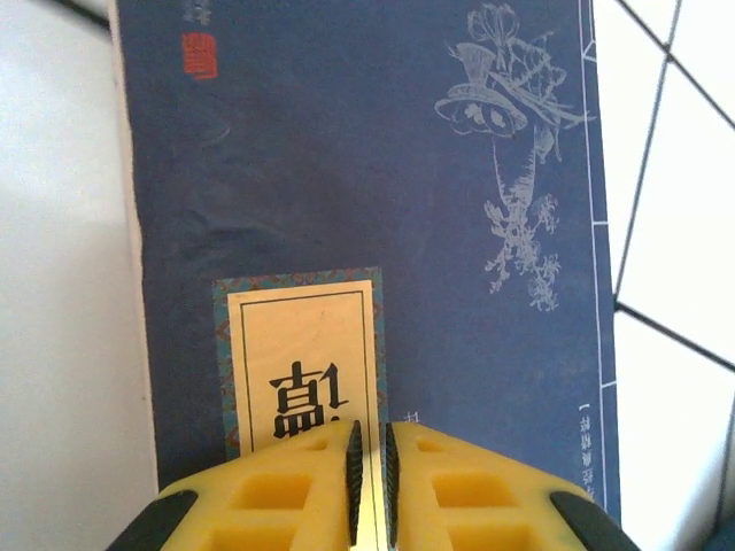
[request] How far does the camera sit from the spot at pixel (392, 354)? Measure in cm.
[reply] 10.3 centimetres.
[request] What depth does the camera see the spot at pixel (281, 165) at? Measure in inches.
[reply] 3.6 inches.
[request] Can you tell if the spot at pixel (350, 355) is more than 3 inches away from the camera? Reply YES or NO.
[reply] YES.
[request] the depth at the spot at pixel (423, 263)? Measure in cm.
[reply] 10.9 centimetres.
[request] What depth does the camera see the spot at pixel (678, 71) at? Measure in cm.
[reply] 17.4 centimetres.
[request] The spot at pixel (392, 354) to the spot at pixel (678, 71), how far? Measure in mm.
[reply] 166 millimetres.
